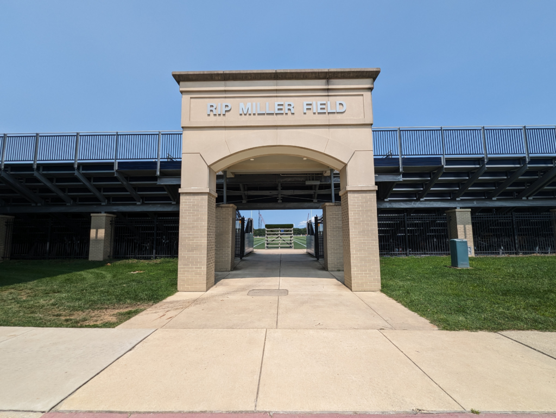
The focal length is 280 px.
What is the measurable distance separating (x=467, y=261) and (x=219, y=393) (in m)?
11.9

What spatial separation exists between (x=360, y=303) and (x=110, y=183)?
14.5 meters

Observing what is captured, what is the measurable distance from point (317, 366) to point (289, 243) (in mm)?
28102

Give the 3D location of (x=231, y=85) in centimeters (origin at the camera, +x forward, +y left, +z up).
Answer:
(911, 150, 395)

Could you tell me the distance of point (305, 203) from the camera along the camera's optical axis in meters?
18.7

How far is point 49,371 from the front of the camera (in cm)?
354

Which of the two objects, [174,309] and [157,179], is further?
[157,179]

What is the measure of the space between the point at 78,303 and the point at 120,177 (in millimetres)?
9444

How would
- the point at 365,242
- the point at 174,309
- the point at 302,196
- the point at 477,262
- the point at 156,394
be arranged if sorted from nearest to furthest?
the point at 156,394 → the point at 174,309 → the point at 365,242 → the point at 477,262 → the point at 302,196

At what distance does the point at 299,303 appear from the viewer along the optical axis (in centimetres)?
694

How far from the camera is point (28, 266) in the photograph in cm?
1408

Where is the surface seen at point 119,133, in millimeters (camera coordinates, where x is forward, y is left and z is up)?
(14734, 8224, 3908)

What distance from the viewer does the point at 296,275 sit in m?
11.4

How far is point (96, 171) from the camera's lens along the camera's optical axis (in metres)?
14.7

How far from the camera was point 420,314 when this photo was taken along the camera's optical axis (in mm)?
5934

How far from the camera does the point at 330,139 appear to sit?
29.2 feet

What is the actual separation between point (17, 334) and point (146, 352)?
2643 millimetres

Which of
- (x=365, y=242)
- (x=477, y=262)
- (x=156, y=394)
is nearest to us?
(x=156, y=394)

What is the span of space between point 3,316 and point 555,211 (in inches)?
1005

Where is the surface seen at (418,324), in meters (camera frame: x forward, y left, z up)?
(5.32, -2.63, -2.16)

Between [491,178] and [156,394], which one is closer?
[156,394]

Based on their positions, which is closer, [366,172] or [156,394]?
[156,394]

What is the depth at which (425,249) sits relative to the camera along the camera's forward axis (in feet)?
58.1
